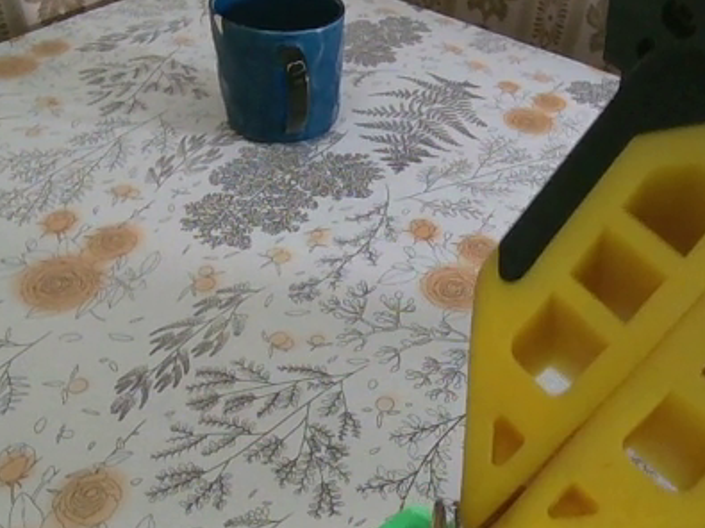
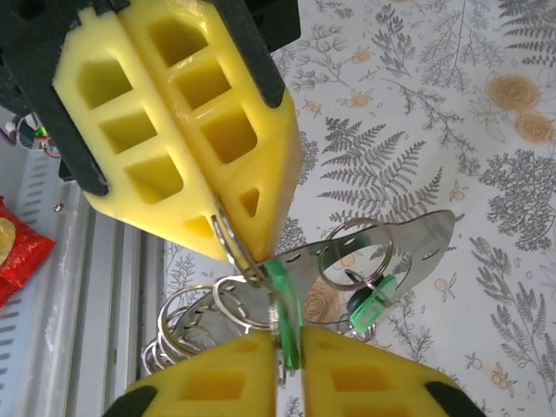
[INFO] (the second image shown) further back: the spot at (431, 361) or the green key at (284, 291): the spot at (431, 361)
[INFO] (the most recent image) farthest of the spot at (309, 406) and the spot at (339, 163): the spot at (339, 163)
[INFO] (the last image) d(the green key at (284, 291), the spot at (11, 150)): 43.9 centimeters
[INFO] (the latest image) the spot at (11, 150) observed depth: 39.9 centimeters
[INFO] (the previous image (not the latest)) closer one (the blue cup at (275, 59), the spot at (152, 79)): the blue cup at (275, 59)
